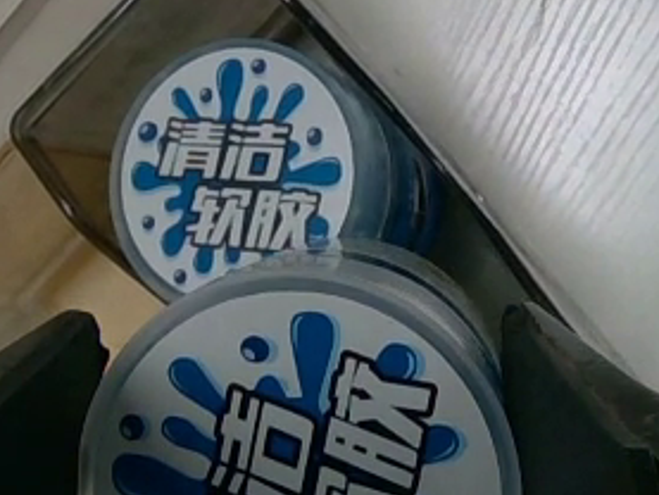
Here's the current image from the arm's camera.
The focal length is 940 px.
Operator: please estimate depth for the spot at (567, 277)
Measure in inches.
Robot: Approximately 10.0 in
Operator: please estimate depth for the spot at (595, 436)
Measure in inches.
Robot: Approximately 3.7 in
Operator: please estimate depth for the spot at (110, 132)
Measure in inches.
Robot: Approximately 9.2 in
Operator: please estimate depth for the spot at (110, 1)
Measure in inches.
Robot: Approximately 12.3 in
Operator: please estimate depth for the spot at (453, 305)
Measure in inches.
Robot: Approximately 5.7 in
